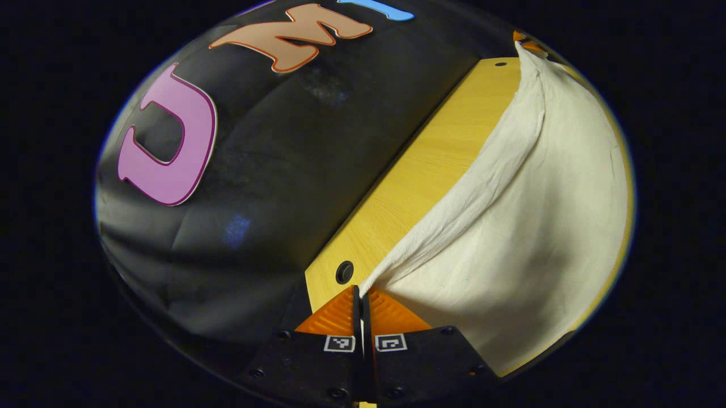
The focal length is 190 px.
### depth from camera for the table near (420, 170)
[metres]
It's about 0.331 metres away.

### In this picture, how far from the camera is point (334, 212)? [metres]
It's about 0.392 metres away.

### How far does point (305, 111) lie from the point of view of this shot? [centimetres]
27.9 centimetres from the camera.

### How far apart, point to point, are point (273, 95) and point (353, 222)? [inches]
Around 13.3 inches.

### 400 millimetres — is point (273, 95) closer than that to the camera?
Yep.

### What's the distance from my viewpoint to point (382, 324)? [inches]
Approximately 3.1 inches.

